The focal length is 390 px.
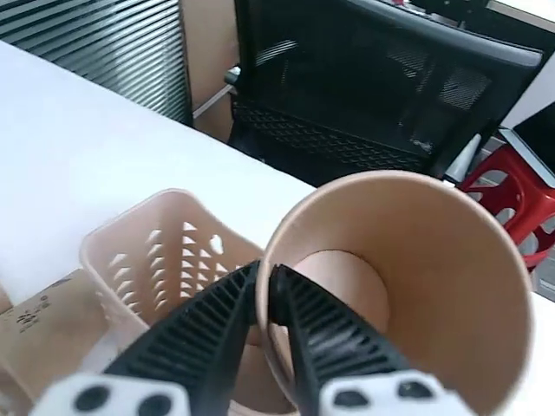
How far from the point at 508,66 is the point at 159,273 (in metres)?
0.440

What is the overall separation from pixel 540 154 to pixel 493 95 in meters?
0.869

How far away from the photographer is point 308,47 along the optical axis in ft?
1.975

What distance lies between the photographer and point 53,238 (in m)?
0.375

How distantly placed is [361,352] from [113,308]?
169 mm

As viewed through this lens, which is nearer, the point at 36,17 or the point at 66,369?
the point at 66,369

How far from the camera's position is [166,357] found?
0.283 feet

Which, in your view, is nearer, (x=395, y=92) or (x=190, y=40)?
(x=395, y=92)

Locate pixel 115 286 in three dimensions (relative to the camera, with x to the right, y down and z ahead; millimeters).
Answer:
(-108, 49, 247)

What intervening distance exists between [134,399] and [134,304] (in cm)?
22.6

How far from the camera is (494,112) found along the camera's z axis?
1.729 feet

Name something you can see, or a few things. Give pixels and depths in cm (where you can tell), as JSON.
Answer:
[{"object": "black chair", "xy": [373, 96], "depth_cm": 61.5}, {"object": "brown paper cup", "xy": [416, 269]}, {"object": "red stool", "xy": [512, 199]}]

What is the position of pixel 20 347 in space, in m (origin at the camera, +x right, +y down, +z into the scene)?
(-0.171, 0.090, 0.250)

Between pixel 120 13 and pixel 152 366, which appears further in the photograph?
pixel 120 13

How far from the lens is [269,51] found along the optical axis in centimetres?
68.5

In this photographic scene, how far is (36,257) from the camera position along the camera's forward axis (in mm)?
358

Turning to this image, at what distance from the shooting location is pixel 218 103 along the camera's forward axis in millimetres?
1313

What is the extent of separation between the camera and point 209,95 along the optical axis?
4.222 ft
